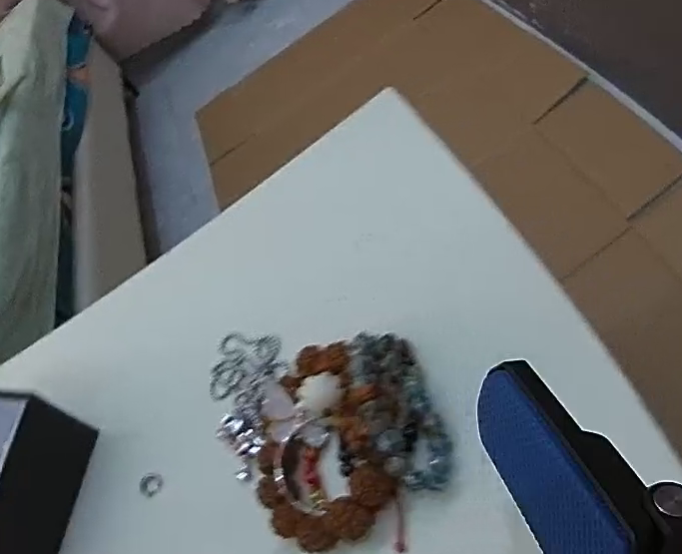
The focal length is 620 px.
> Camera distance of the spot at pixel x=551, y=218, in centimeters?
About 78.1 centimetres
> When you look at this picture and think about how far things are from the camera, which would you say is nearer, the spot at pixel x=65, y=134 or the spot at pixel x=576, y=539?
The spot at pixel x=576, y=539
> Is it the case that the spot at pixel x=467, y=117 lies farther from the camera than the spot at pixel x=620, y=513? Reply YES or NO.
YES
